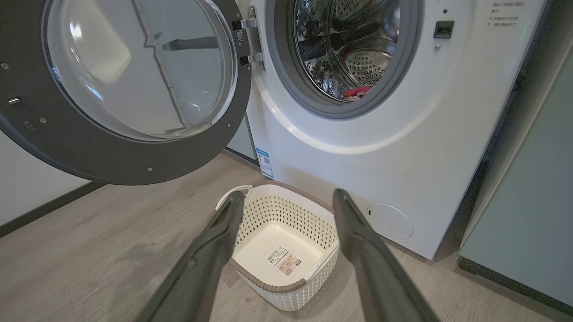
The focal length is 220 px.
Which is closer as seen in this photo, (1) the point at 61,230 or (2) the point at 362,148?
(2) the point at 362,148

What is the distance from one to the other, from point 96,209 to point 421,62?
1.145 metres

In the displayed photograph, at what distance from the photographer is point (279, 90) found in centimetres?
56.4

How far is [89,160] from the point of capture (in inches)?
15.76

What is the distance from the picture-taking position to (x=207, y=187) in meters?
0.869

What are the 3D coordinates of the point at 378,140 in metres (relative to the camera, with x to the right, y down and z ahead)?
(0.185, -0.040, 0.439)

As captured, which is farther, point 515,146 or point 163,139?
point 163,139

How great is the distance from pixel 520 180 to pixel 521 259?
0.532 ft

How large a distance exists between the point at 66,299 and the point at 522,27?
40.68 inches

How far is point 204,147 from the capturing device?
0.552 metres

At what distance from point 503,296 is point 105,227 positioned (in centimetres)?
114.1

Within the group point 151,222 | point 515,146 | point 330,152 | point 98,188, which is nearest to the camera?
point 515,146

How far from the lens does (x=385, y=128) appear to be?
41.8 centimetres

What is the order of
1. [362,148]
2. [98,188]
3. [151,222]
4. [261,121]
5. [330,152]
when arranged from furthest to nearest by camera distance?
1. [98,188]
2. [151,222]
3. [261,121]
4. [330,152]
5. [362,148]

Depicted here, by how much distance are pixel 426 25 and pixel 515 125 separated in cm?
19.4

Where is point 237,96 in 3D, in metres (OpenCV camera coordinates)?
(-0.126, -0.165, 0.561)

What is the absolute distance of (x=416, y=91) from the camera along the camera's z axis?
0.350m

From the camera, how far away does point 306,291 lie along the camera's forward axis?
37.3cm

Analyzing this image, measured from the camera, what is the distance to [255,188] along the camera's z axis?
59.8 centimetres

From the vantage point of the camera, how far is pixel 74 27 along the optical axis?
33.0 cm

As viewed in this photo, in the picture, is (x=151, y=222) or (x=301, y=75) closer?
(x=301, y=75)

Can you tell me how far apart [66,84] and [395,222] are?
695 mm

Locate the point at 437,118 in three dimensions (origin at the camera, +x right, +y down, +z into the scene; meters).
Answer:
(0.233, -0.065, 0.333)
